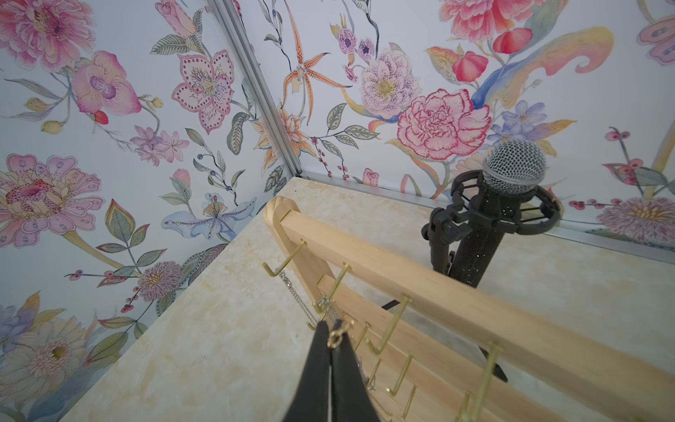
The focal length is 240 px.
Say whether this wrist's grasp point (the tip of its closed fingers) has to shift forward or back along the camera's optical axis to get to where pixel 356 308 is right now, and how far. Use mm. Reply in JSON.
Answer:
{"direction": "forward", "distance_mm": 117}

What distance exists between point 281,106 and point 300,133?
8.2 centimetres

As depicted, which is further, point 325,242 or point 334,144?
point 334,144

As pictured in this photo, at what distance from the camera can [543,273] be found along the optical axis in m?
0.356

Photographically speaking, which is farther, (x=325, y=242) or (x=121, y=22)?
(x=121, y=22)

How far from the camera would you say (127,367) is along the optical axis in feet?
1.461

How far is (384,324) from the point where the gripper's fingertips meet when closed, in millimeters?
118

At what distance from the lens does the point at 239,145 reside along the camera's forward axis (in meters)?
0.634

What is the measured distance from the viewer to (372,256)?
0.449ft

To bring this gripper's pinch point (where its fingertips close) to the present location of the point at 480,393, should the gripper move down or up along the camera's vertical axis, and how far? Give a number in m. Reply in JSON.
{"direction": "down", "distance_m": 0.018}

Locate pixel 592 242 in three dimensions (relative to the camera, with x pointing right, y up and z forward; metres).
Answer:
(0.423, -0.061, 0.379)

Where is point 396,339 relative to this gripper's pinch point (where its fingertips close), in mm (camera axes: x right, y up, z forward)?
(52, -51, 93)

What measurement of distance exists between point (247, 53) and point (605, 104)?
0.654m

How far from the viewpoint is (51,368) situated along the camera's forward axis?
43.4cm

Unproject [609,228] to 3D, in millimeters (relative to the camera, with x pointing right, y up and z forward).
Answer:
(447, -39, 375)

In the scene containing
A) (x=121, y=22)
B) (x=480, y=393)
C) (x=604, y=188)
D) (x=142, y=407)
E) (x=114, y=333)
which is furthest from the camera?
(x=114, y=333)

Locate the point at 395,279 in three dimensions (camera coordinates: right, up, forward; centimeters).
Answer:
(3.5, -3.8, 12.3)

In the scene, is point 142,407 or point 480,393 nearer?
point 480,393

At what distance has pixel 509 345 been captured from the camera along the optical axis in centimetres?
9.3

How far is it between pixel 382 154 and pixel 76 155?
1.870 ft

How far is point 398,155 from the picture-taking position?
1.671 feet

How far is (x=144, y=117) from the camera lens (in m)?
0.466

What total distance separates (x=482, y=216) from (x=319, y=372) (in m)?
0.229

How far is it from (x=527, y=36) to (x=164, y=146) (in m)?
0.639

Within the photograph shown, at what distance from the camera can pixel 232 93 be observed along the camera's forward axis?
0.593 meters

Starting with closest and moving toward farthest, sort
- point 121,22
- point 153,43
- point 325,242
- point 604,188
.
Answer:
point 325,242 < point 604,188 < point 121,22 < point 153,43

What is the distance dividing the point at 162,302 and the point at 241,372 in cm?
31.3
